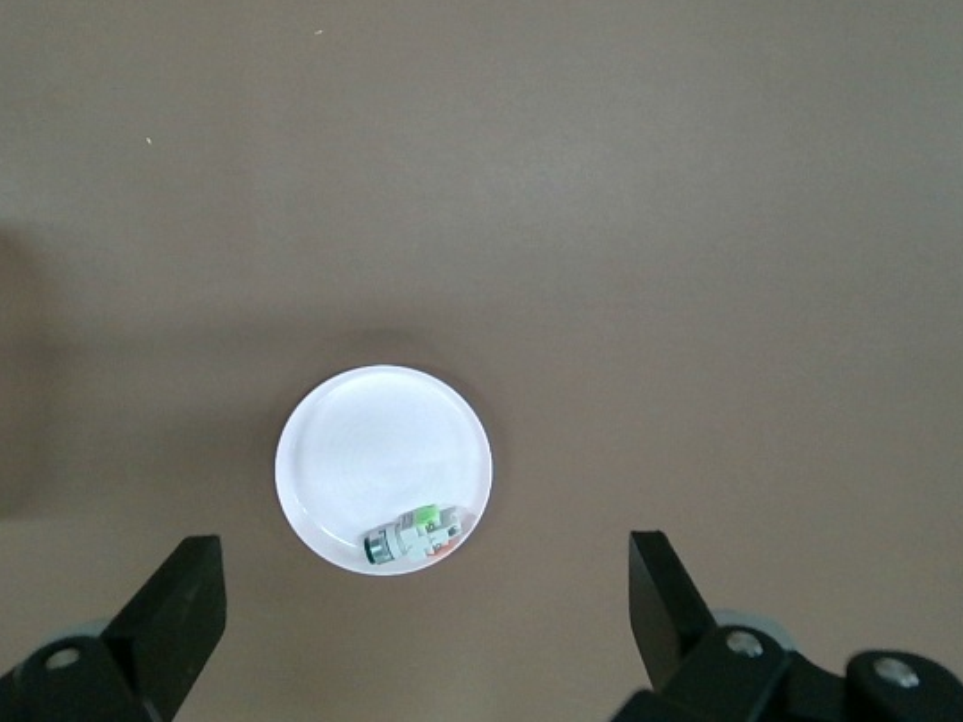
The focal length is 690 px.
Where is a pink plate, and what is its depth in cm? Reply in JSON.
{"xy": [367, 454], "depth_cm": 60.0}
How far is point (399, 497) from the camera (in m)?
0.60
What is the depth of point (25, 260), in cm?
57.6
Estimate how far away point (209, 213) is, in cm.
57.9
